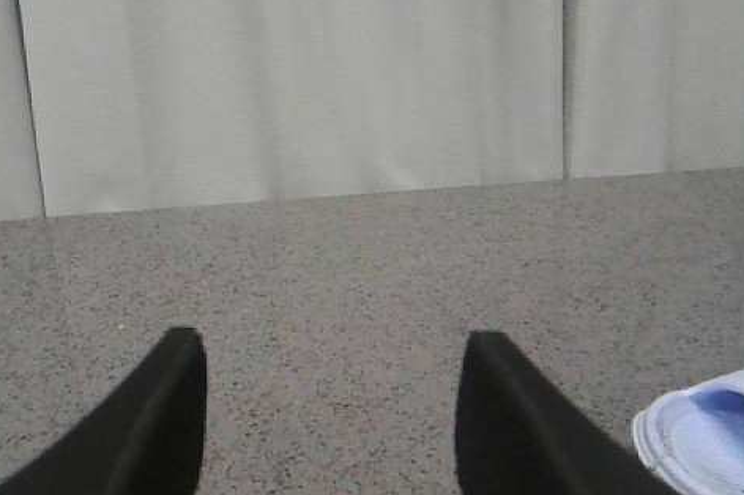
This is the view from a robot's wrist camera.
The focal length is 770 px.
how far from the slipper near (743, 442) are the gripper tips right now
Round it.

approximately 0.27 m

